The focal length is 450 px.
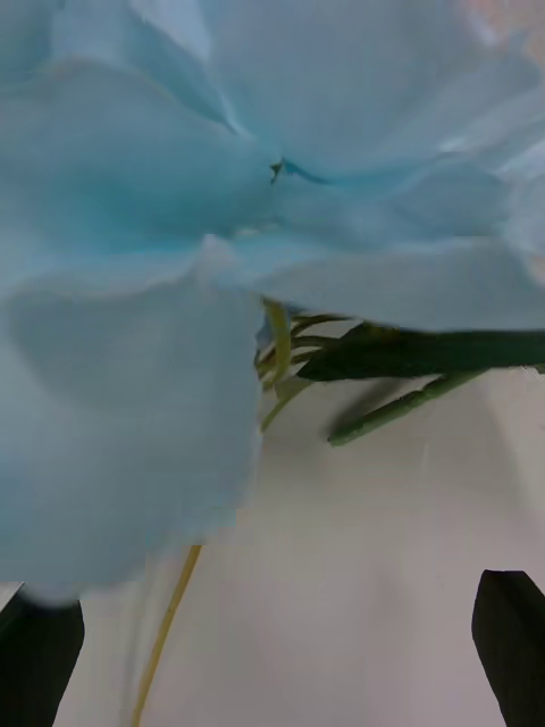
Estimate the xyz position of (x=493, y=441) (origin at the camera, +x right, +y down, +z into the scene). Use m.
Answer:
(0.072, 0.024, 0.140)

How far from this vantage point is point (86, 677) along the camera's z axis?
0.165m

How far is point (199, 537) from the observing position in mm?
152

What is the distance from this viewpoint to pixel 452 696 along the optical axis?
15.8 cm

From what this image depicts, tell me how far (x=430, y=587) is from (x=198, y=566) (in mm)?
80

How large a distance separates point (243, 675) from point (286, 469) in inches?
3.23

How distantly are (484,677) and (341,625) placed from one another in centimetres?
5.5

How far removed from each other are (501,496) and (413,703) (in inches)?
3.33

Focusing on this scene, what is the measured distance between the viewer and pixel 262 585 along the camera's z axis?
0.505 ft

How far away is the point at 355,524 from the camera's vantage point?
0.486 ft

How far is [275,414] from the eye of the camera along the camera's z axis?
0.143m

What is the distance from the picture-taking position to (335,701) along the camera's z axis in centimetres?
16.1

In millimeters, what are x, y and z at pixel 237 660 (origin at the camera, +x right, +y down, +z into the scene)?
(-10, 107, 160)

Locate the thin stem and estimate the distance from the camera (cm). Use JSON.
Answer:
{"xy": [172, 619], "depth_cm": 15.9}

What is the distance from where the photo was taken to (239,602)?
0.156 meters
